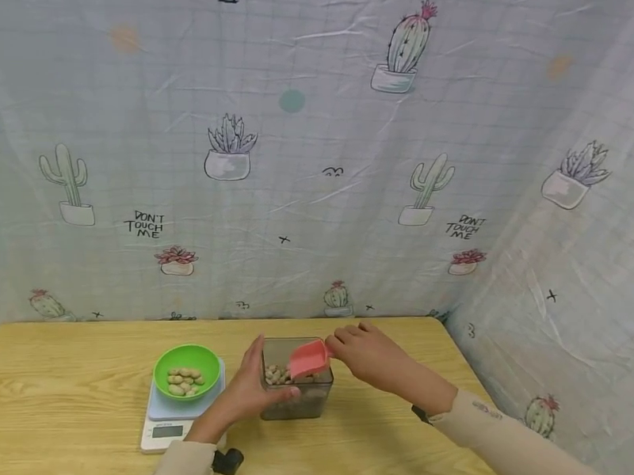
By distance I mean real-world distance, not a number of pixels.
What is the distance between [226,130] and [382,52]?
0.25 meters

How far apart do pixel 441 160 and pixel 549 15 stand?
0.803 feet

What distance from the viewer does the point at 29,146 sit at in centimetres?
51.6

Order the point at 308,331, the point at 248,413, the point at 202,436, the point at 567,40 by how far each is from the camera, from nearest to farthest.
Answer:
the point at 202,436, the point at 248,413, the point at 567,40, the point at 308,331

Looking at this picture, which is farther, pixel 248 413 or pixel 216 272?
pixel 216 272

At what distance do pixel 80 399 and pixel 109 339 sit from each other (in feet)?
0.47

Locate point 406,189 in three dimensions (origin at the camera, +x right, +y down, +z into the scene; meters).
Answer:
(0.160, -0.096, 0.712)

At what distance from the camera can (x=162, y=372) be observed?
62.5 centimetres

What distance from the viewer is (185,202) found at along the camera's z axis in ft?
2.08

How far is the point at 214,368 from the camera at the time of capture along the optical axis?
2.175 feet

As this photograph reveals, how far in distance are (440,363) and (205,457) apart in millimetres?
555

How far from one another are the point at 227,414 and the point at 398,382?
0.24 meters

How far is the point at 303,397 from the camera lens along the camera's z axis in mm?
629

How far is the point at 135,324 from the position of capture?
0.78 metres

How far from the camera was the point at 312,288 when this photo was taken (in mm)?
831

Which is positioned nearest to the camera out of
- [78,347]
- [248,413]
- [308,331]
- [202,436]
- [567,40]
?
[202,436]

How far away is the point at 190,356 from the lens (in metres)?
0.66

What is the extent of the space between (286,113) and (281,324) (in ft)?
1.74

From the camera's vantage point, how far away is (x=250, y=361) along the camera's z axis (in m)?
0.59

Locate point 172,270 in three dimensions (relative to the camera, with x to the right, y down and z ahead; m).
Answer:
(-0.295, 0.074, 0.725)

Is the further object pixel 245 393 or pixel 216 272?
pixel 216 272

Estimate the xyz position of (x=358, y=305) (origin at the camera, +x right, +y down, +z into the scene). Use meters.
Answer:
(0.096, 0.179, 0.896)

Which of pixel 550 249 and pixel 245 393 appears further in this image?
pixel 550 249
